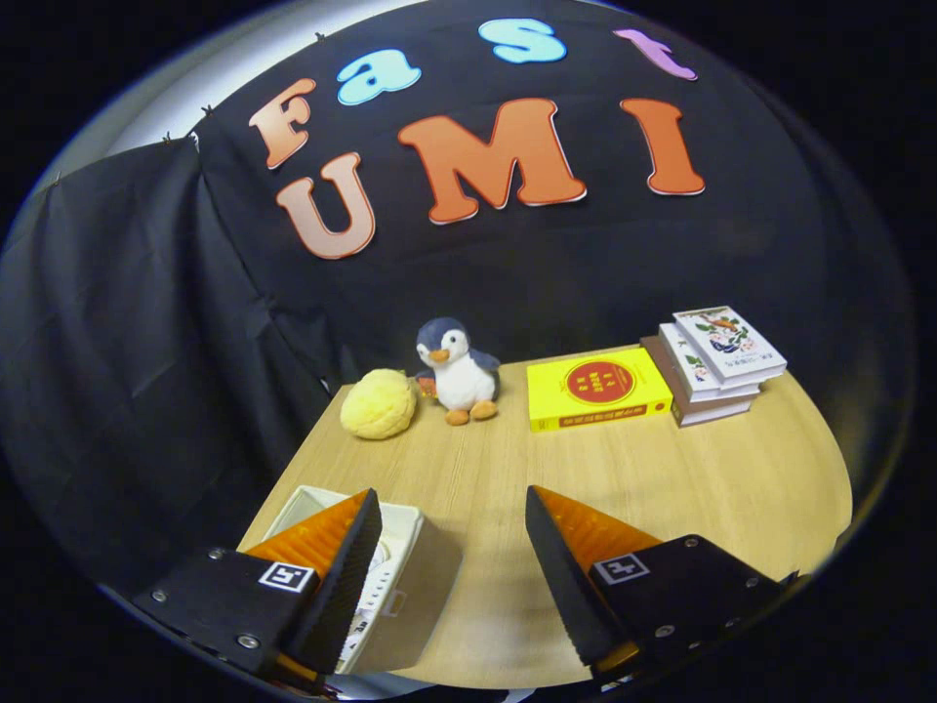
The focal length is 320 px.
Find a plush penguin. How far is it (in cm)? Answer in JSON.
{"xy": [456, 371], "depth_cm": 62.6}
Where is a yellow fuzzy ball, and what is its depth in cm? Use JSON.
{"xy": [378, 403], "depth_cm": 62.8}
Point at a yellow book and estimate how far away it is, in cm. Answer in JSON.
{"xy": [597, 389], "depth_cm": 55.0}
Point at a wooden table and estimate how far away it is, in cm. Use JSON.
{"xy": [690, 488], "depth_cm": 33.7}
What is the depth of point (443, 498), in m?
0.491
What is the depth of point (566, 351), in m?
0.832
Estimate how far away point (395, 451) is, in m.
0.631
